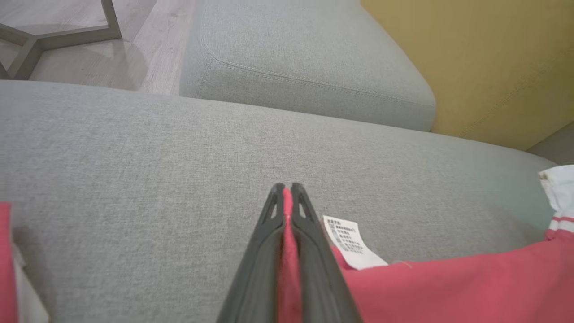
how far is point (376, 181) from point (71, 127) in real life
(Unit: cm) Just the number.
26.7
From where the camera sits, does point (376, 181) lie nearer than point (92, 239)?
No.
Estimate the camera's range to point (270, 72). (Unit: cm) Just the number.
36.3
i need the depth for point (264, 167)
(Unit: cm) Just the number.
18.9
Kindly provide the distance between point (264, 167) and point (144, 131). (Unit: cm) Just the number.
10.5
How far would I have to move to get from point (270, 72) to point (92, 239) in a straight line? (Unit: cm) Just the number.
32.8
